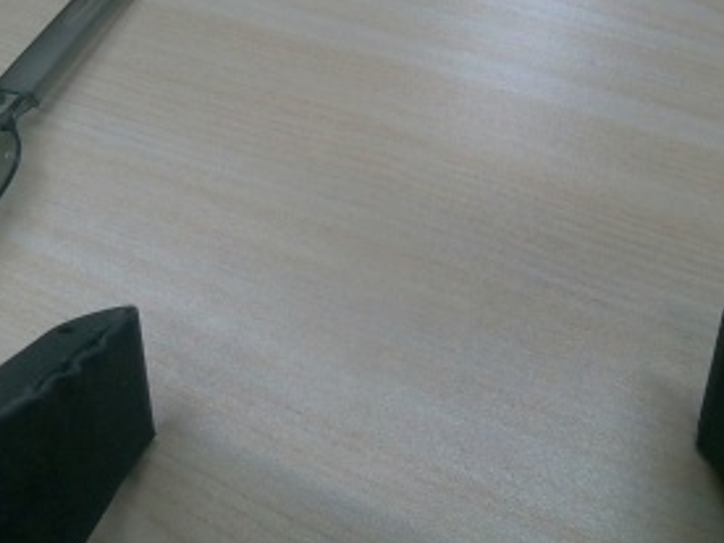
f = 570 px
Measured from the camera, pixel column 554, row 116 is 14 centimeters away.
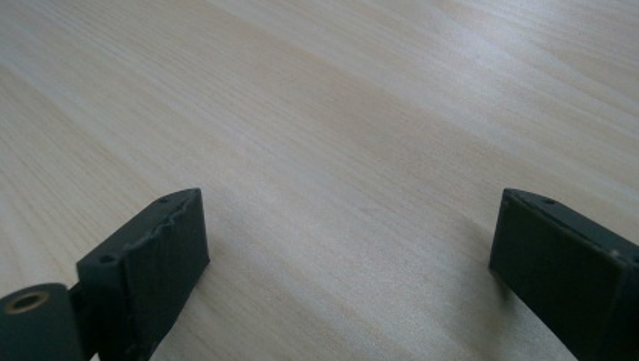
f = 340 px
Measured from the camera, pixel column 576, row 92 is 13 centimeters away.
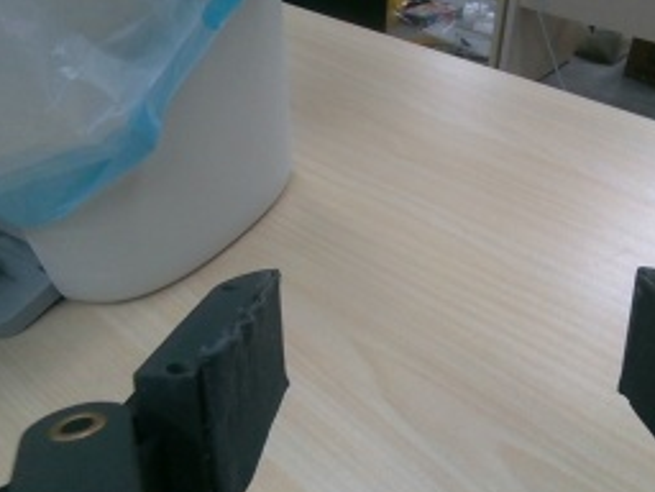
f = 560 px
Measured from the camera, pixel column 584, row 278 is 30 centimeters away.
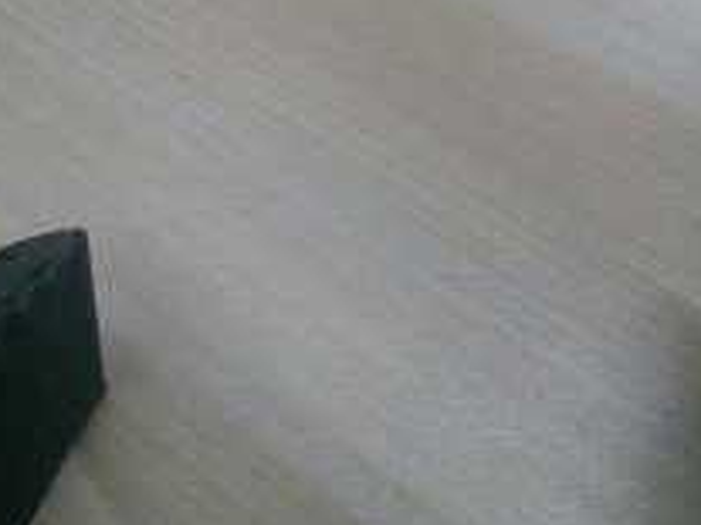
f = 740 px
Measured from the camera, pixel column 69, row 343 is 8 centimeters away.
